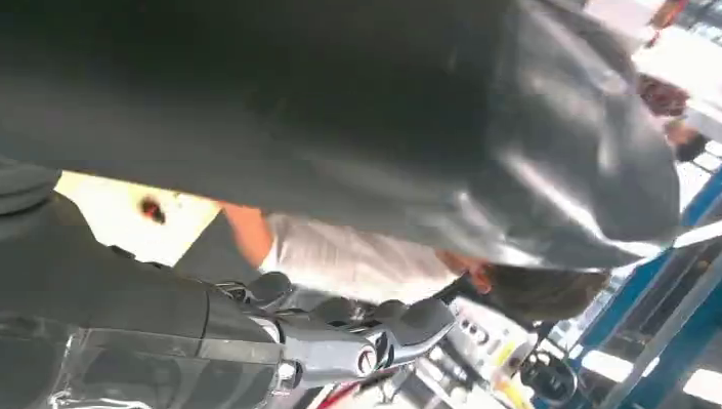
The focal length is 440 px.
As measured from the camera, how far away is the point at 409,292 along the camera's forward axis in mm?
817

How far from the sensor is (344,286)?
2.653 ft

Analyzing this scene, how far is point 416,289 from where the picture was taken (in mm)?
818

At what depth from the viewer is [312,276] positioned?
80.7 cm

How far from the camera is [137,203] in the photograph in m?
0.532

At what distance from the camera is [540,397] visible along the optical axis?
195.0cm

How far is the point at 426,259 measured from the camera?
82.1 cm

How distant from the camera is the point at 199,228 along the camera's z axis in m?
0.652
